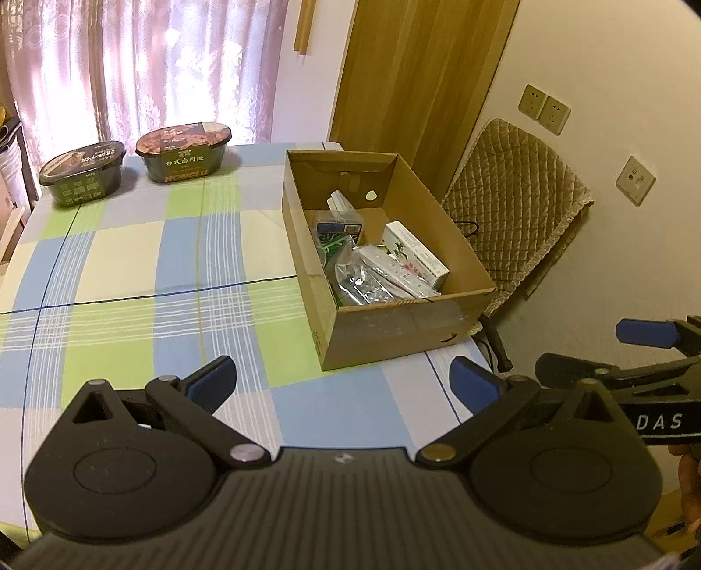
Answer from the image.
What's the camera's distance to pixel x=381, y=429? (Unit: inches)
approx. 14.3 inches
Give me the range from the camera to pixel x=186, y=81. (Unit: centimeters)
approx. 120.2 centimeters
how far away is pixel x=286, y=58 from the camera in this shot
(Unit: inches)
approx. 44.0 inches
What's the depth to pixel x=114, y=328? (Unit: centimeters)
approx. 37.3 centimeters
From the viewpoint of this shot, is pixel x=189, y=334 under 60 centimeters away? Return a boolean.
true
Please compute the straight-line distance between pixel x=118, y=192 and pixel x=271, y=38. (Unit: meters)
approx. 1.116 meters
